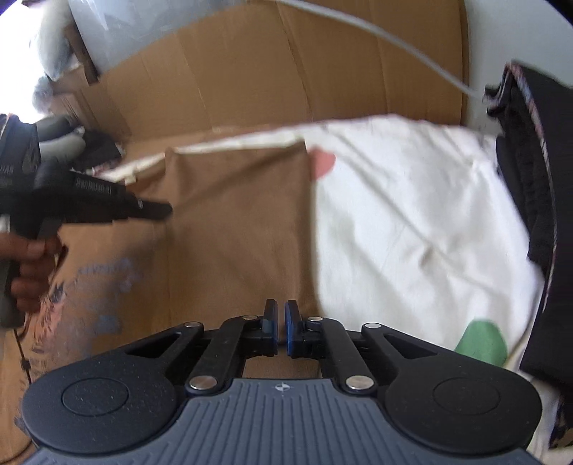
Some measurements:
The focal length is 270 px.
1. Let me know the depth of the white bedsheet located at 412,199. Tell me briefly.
Somewhere near 220 millimetres.
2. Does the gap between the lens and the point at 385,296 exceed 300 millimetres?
no
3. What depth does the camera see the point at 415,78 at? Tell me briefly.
Depth: 267 millimetres.
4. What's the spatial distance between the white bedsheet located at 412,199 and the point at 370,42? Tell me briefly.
216 millimetres
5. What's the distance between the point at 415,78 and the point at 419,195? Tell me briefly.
They're about 182 millimetres apart.
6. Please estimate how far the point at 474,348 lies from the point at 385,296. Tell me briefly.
About 75 millimetres, straight-line.
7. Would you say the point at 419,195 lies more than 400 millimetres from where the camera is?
no
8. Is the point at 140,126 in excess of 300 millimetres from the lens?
yes
